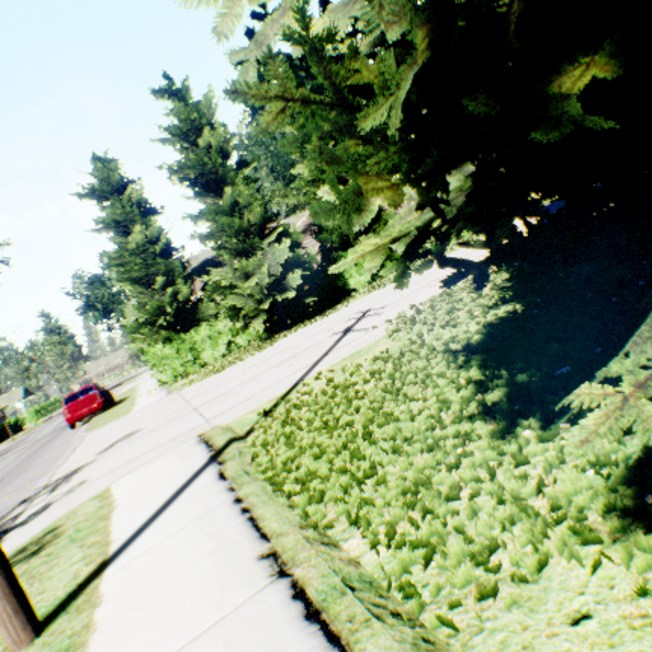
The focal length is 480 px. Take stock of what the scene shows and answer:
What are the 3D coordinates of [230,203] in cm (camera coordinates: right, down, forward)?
(-399, -526, 2052)

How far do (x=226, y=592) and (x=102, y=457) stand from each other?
880cm

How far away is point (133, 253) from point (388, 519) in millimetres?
24195

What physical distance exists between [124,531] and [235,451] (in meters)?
1.38

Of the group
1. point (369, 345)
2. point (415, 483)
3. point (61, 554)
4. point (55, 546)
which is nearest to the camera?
point (415, 483)

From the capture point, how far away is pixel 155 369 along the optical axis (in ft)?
76.3

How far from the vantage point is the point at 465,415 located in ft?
12.7

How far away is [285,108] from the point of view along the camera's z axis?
1629 mm

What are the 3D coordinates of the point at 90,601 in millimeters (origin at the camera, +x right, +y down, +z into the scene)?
(-1735, 2026, 3913)

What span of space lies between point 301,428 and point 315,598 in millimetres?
3355

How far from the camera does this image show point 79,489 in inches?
342

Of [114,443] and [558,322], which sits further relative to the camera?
[114,443]

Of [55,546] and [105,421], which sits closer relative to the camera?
[55,546]

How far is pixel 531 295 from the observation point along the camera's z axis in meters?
6.90

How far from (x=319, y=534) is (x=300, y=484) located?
1.08 m

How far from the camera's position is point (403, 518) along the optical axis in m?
3.03

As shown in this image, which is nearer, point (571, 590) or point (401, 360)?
point (571, 590)

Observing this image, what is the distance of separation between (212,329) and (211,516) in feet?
66.3

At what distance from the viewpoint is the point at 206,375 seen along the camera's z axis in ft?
59.4

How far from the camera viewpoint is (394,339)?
8502mm

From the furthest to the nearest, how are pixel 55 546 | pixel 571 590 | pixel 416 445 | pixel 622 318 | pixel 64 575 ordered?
1. pixel 55 546
2. pixel 64 575
3. pixel 622 318
4. pixel 416 445
5. pixel 571 590

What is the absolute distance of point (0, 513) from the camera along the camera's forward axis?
10.3 meters

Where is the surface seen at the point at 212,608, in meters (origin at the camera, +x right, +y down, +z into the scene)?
(-0.64, 1.61, 2.98)
